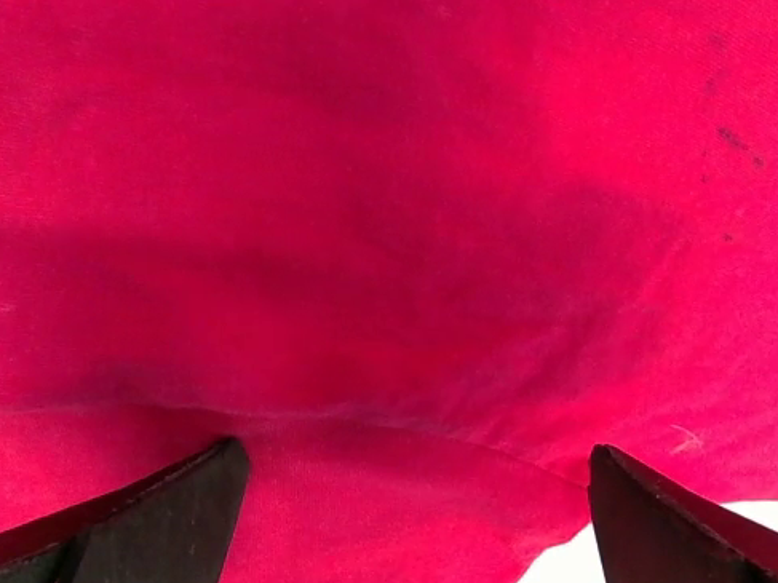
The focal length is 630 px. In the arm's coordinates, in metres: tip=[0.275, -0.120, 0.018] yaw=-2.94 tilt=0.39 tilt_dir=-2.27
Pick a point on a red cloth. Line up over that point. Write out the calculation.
Red cloth: at (432, 245)
Going straight down, the gripper lands at: (398, 425)
Gap right in the picture ≈ 0.008 m
Gap up in the picture ≈ 0.049 m
Picture right, in the arm's axes = (cos(yaw), sin(yaw)) = (cos(-2.94), sin(-2.94)) = (-0.980, -0.200)
Picture up, in the arm's axes = (-sin(yaw), cos(yaw)) = (0.200, -0.980)
Move = gap right × picture right + gap up × picture up = 0.008 × (-0.980, -0.200) + 0.049 × (0.200, -0.980) = (0.002, -0.050) m
Goal = tip + move = (0.275, -0.120) + (0.002, -0.050) = (0.277, -0.170) m
Distance to move = √(0.002² + (-0.050)²) = 0.050 m
Already lined up (within 0.02 m)? 0.050 ≥ 0.02, so no
